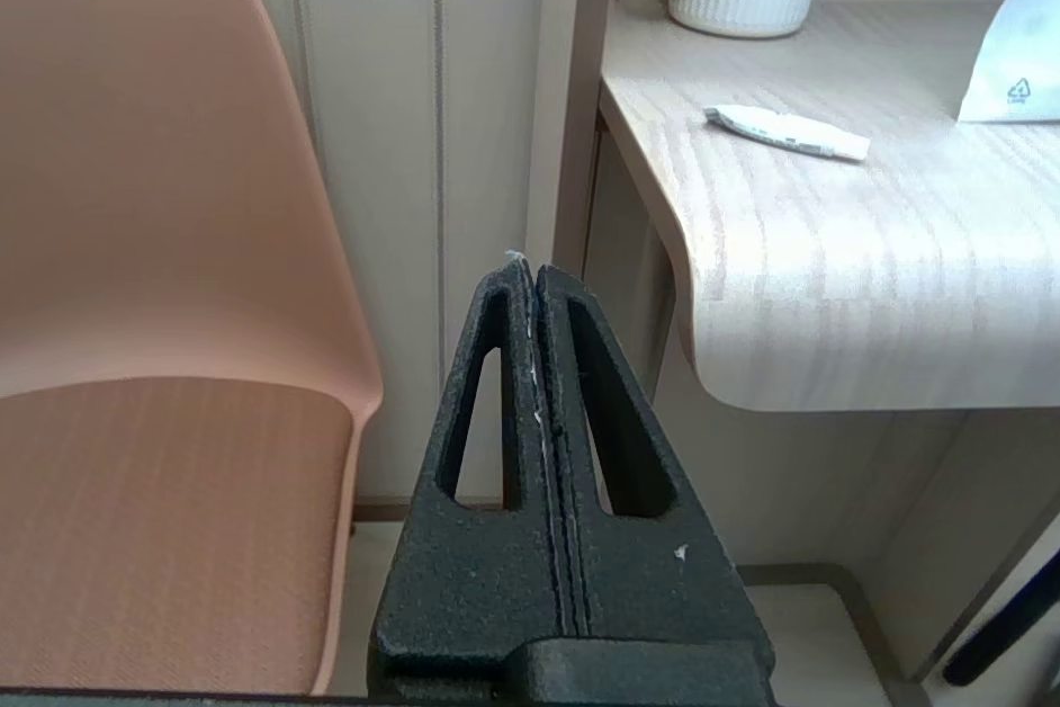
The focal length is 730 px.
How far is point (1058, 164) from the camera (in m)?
0.323
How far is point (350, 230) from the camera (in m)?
0.728
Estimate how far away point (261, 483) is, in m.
0.539
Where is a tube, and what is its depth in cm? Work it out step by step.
Location: (784, 133)
Endpoints: (703, 110), (868, 151)
Size in pixels = √((868 - 703)² + (151 - 110)²) = 170 px
Actual size ≈ 7.5 cm
Depth = focal length · actual size / size in pixels = 730 · 7.5 / 170 = 32.2 cm
